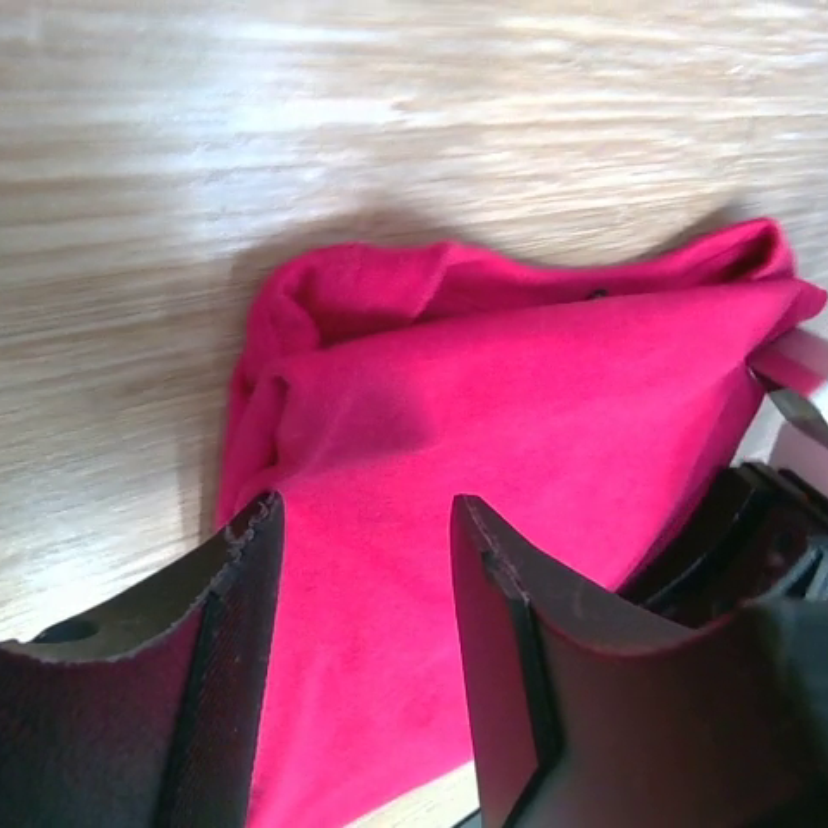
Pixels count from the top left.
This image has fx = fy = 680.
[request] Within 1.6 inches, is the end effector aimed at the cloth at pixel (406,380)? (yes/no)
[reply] Yes
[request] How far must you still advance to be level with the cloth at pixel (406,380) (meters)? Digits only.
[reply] 0.021
